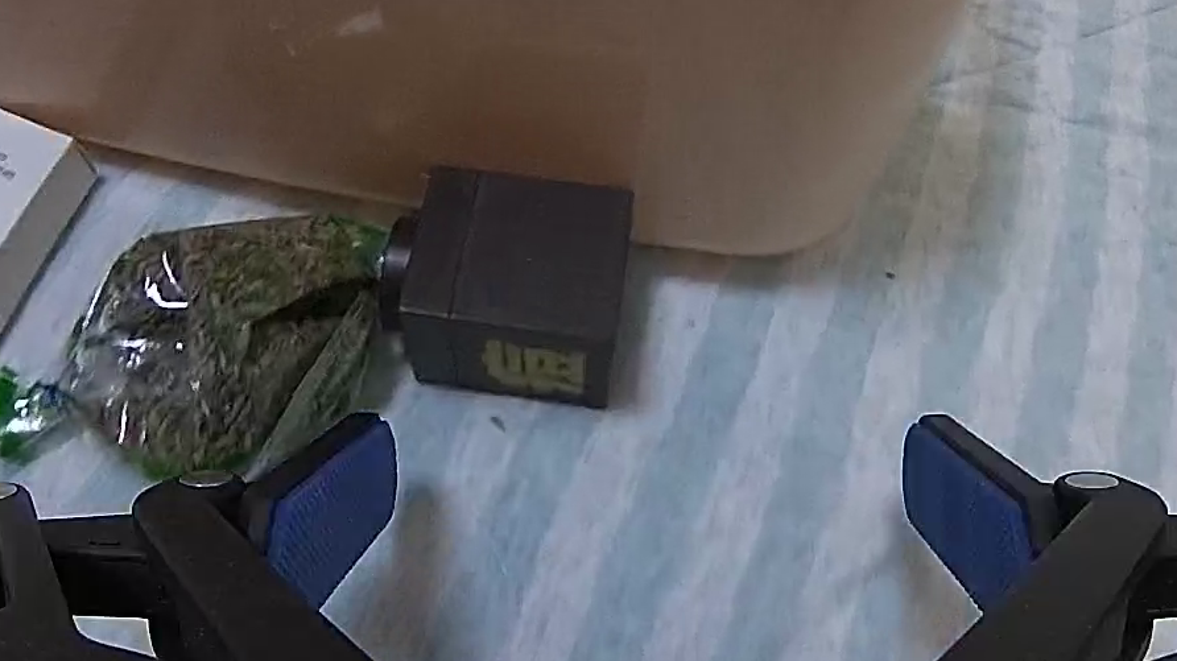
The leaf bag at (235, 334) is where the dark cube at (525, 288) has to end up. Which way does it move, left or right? left
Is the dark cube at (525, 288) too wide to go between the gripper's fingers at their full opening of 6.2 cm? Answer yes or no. no
